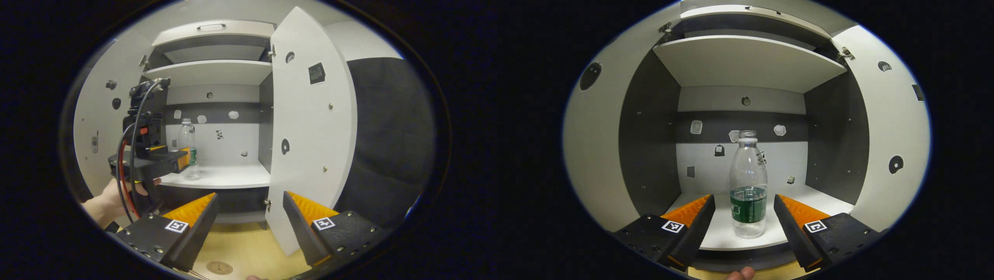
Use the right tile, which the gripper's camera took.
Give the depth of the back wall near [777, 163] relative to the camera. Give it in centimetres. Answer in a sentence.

The estimated depth of the back wall near [777, 163] from the camera is 44.1 centimetres.

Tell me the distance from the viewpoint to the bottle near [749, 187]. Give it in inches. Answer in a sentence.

From the lens, the bottle near [749, 187] is about 6.6 inches away.

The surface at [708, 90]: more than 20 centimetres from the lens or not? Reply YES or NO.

YES

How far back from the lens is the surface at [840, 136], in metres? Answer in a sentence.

Along the camera's viewing axis, the surface at [840, 136] is 0.293 metres out.

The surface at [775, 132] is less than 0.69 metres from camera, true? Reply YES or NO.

YES

